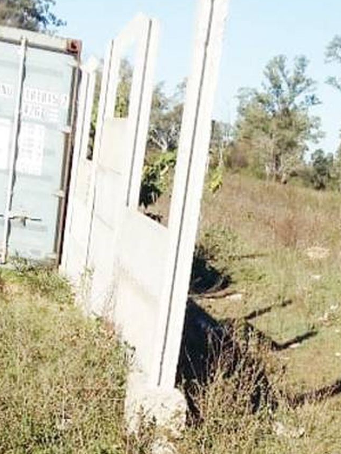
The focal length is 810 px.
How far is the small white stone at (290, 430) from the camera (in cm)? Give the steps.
Endpoints: (273, 426), (304, 434)
True span ~ 19.6 cm
Span in the image = sqrt((304 - 273)**2 + (434 - 426)**2) = 32 px
Distance from the camera = focal length * true span / span in the image = 810 * 19.6 / 32 = 496.1 cm
